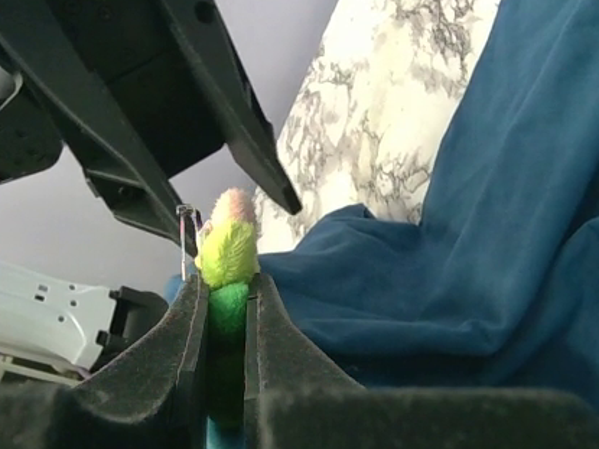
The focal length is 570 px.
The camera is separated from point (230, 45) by 21.2 cm.
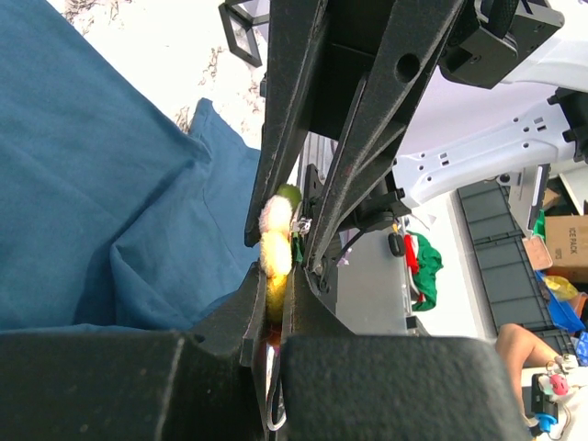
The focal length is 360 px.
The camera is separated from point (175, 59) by 37.7 cm.
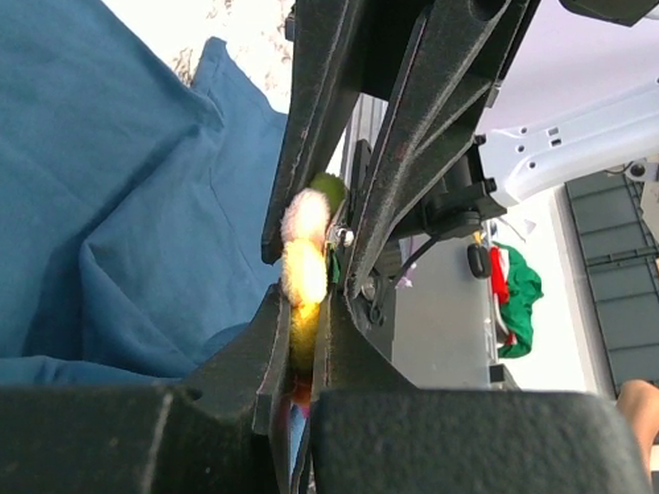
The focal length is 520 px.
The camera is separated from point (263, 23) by 47.0 cm.
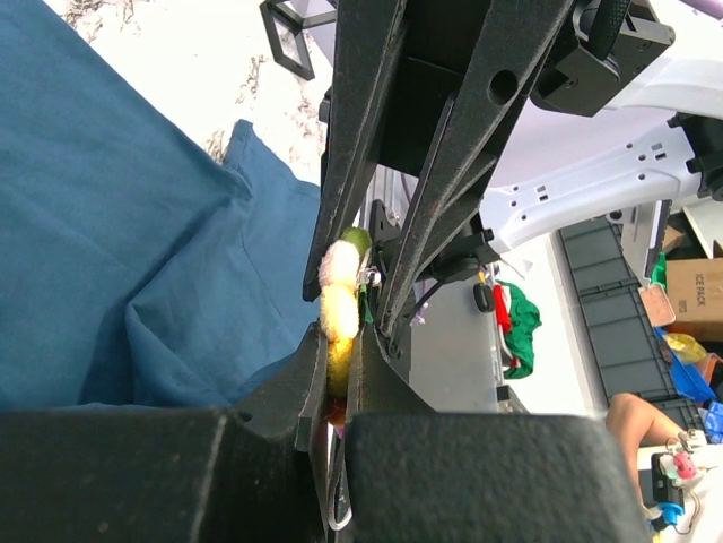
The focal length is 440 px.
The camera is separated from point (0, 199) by 20.6 cm.
